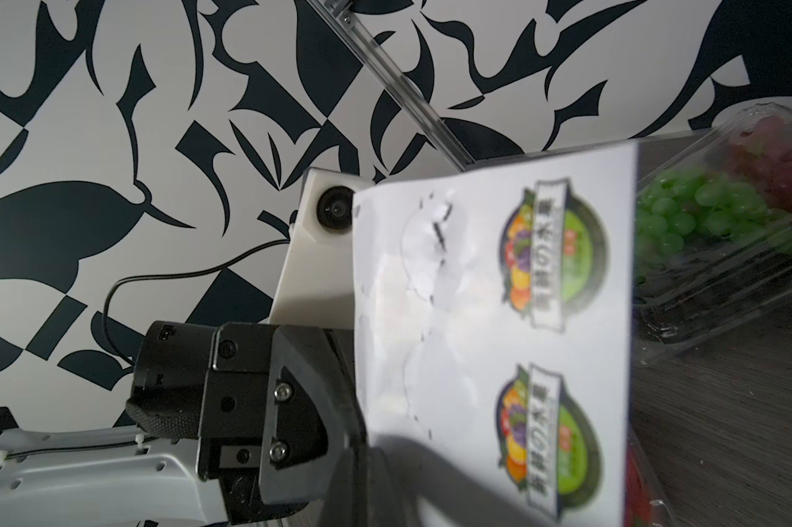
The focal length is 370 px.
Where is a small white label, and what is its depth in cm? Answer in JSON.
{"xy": [552, 190], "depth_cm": 5.3}
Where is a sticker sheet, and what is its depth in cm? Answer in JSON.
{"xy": [492, 255], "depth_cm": 6.2}
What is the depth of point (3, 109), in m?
0.520
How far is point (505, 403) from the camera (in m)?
0.061
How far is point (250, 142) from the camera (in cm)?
66.7
